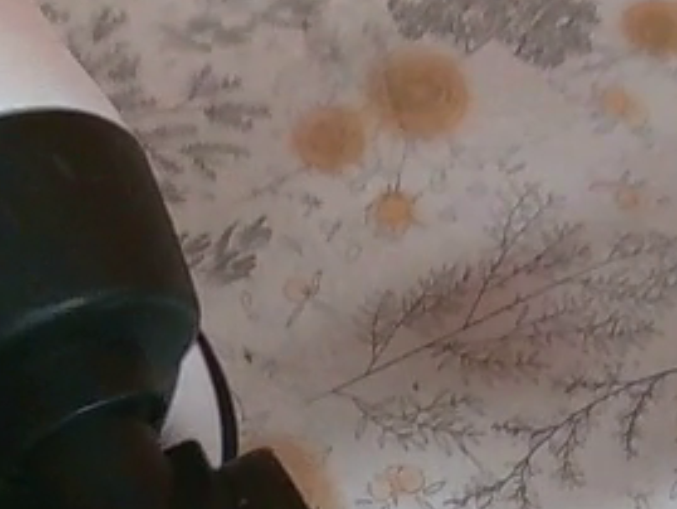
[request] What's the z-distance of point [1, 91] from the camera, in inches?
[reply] 5.0 in
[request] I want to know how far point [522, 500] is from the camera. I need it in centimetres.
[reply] 32.9 cm
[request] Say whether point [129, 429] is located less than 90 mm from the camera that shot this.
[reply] no
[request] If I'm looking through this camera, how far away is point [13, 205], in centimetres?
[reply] 12.0 cm
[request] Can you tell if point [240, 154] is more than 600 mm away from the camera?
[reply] no
